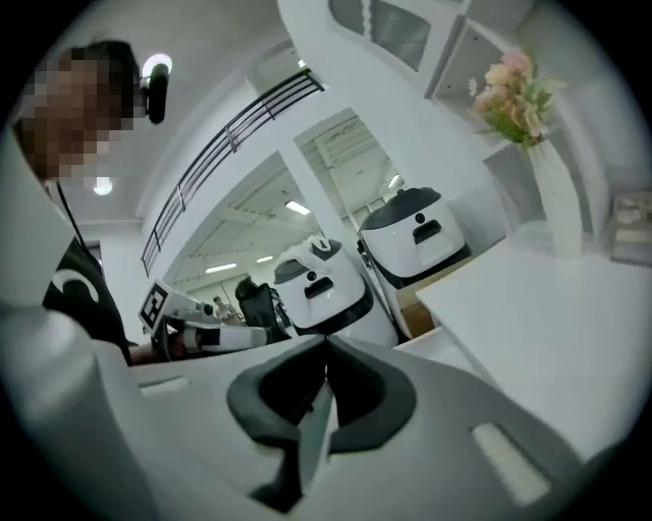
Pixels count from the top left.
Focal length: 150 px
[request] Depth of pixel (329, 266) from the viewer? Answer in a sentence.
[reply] Pixel (329, 266) is at a depth of 0.85 m.
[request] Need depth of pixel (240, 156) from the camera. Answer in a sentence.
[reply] From the viewpoint of this photo, pixel (240, 156) is 1.72 m away.
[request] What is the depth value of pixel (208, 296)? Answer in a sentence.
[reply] The distance from the camera to pixel (208, 296) is 4.69 m.
